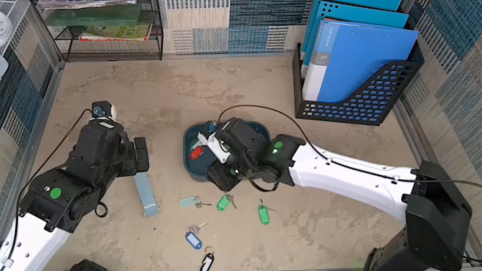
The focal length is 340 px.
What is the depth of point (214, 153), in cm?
73.4
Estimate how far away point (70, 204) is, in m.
0.454
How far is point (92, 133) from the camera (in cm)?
50.5
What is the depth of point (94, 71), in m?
1.208
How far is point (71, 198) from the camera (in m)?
0.459
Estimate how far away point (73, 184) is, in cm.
47.8
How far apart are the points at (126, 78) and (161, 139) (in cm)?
28.0
